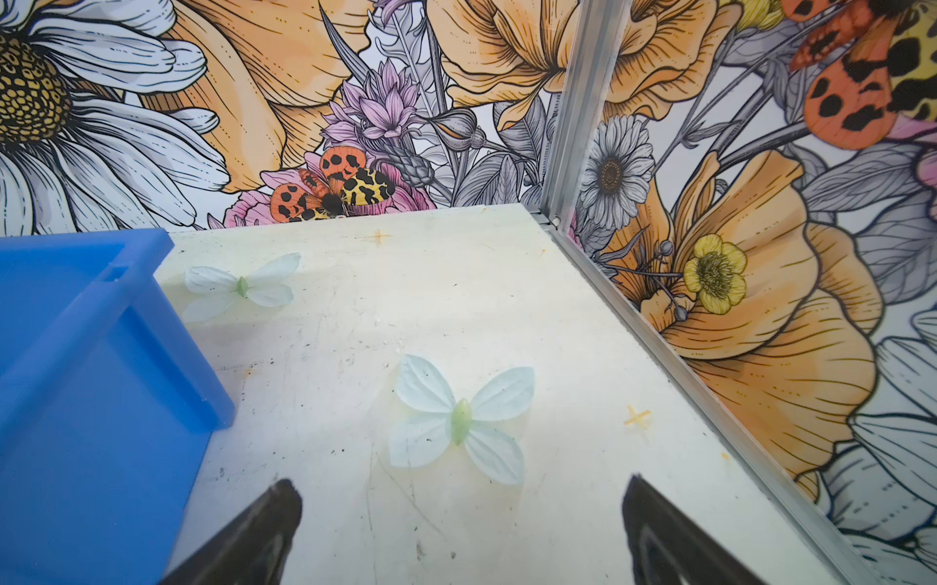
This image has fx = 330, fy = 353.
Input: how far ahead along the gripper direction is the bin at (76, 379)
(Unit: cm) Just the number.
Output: 3.4
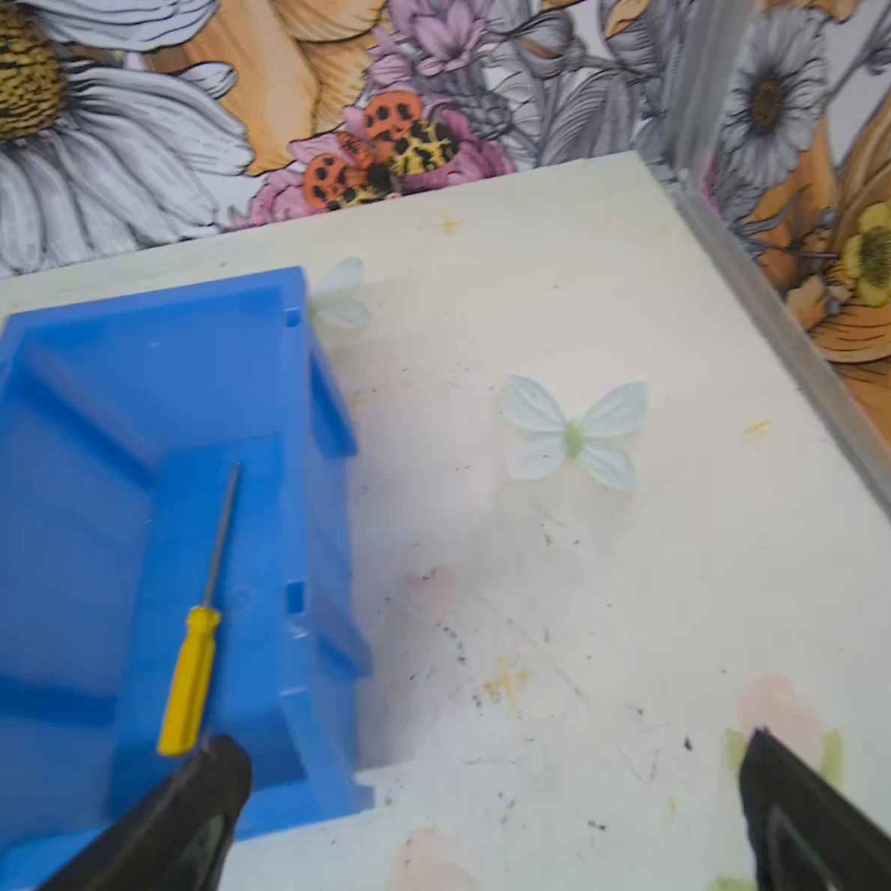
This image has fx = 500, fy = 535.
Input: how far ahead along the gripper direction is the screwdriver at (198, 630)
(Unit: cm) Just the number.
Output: 14.6
